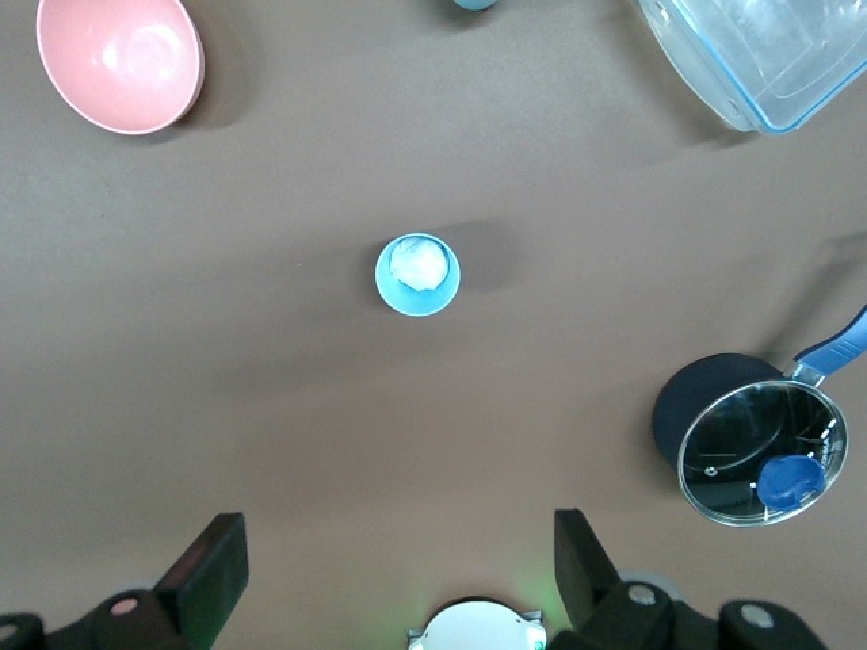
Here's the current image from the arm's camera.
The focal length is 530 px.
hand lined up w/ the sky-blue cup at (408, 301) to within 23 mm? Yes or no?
no

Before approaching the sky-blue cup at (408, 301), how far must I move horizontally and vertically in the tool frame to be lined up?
left by 15 mm / up by 42 mm

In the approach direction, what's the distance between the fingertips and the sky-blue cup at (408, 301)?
388 mm

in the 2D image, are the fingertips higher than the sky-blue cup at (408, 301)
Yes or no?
no

